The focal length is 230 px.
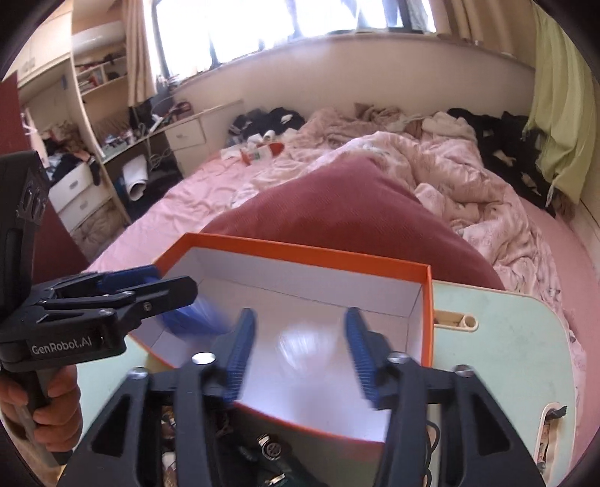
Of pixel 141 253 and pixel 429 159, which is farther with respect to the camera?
pixel 141 253

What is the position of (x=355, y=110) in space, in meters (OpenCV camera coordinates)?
(0.290, -0.760, 1.019)

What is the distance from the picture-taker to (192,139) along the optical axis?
1170mm

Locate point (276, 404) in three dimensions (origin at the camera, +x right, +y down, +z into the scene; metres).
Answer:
(-0.018, 0.115, 0.152)

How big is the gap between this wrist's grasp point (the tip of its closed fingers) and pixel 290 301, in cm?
9.8

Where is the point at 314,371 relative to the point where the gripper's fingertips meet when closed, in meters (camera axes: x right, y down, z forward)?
(0.011, 0.058, 0.040)

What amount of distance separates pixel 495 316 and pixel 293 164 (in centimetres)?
75.7

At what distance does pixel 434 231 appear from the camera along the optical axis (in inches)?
9.75

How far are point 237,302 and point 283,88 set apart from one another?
138.1 centimetres

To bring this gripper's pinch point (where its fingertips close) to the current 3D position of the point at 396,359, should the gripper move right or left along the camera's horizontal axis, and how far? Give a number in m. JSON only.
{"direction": "right", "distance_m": 0.034}

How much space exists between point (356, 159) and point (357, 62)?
3.251 ft

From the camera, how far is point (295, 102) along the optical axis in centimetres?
116.8

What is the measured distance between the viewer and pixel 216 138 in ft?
3.992

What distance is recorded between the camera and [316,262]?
0.194 metres

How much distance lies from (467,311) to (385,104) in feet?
3.917

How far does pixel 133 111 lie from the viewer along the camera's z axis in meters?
1.369

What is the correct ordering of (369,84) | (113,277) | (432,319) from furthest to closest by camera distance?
(369,84) → (113,277) → (432,319)

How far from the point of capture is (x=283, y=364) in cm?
17.8

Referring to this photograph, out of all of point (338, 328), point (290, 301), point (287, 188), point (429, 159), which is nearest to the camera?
point (338, 328)

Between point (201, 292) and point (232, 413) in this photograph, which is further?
point (201, 292)

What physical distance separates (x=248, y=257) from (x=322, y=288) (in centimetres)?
7.7

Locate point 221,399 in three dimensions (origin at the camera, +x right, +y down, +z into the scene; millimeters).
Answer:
(-25, 47, 61)

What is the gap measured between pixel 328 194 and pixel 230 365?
259 mm

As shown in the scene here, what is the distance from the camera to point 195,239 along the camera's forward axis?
0.238 metres

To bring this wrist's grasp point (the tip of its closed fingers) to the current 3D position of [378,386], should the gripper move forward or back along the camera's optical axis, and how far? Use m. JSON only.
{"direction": "back", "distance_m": 0.062}

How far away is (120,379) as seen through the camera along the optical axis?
0.531ft
